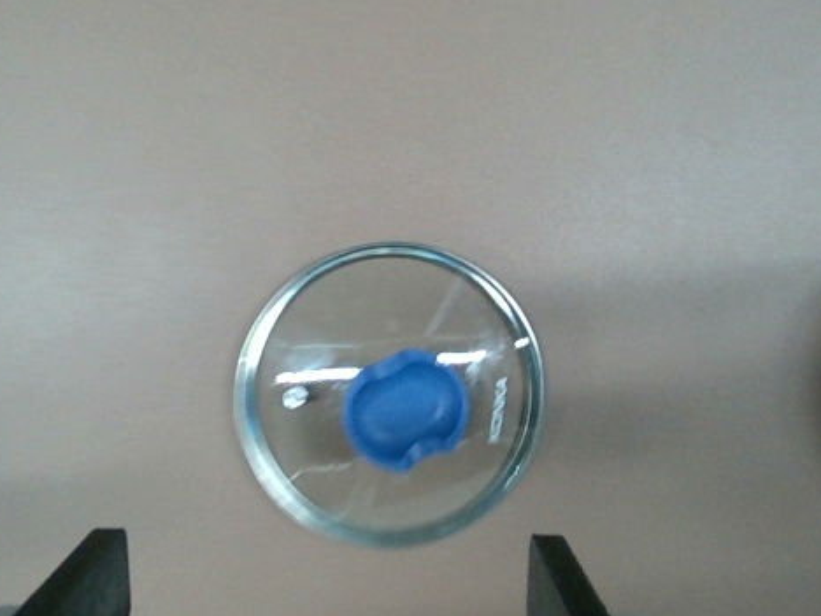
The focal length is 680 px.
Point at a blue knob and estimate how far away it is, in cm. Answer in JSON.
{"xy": [407, 406], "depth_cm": 33.6}
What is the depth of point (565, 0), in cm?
39.0
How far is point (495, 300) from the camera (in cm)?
39.2
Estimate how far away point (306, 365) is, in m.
0.385
